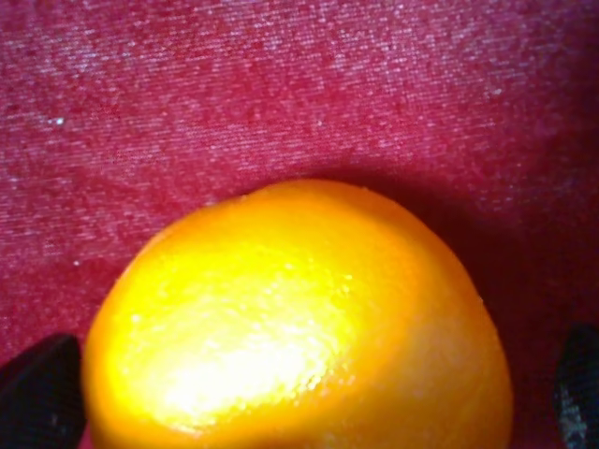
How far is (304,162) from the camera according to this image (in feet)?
0.408

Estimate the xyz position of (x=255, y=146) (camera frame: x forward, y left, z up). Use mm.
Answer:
(124, 9, 16)

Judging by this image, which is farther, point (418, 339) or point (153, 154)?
point (153, 154)

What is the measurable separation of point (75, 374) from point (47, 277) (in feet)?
0.131

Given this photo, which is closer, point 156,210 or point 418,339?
point 418,339

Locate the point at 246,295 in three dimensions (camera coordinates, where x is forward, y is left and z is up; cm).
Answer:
(8.7, 0.8, -1.1)

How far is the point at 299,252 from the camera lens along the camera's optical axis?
0.088 m

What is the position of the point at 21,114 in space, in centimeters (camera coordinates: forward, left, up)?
(12.4, 6.0, 2.3)

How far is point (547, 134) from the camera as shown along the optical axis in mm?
120

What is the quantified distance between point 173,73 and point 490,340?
81mm

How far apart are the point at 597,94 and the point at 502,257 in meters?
0.039

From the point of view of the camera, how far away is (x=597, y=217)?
0.412ft

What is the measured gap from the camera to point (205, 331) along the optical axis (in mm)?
86

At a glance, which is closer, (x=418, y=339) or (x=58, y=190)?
(x=418, y=339)

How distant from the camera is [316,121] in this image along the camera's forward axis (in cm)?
12.1

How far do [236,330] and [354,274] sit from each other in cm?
2.0

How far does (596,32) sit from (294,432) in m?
0.095

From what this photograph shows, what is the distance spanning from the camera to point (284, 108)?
0.121 meters

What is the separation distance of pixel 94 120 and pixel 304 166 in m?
0.046

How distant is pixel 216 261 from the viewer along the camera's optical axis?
0.090m

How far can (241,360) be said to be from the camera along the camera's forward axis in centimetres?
8.4
